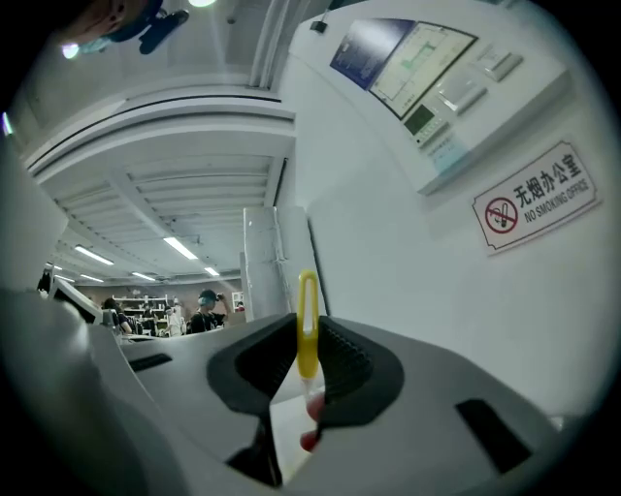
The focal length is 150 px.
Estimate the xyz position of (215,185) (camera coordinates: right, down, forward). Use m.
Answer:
(-1.272, -0.791, 1.665)

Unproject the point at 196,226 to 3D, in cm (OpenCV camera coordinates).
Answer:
(-217.9, -35.6, 234.4)

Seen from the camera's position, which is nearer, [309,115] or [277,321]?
[277,321]

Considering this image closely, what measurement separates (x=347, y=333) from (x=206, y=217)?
9.422 feet

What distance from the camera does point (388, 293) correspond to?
1.323 feet

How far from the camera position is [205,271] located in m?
4.81

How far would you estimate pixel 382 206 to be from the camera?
41.4 centimetres

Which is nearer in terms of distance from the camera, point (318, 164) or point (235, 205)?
point (318, 164)

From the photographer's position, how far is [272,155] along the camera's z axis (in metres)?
1.20

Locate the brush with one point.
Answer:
[308,325]

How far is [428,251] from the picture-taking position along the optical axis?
0.967 ft

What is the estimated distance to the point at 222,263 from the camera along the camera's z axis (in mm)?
4639

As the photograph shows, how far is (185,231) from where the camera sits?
2363mm

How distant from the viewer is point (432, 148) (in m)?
0.22

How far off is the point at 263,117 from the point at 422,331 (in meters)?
1.71

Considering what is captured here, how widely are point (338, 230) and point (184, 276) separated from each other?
660.5 centimetres

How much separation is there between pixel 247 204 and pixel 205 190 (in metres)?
0.70

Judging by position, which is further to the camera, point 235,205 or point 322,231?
point 235,205
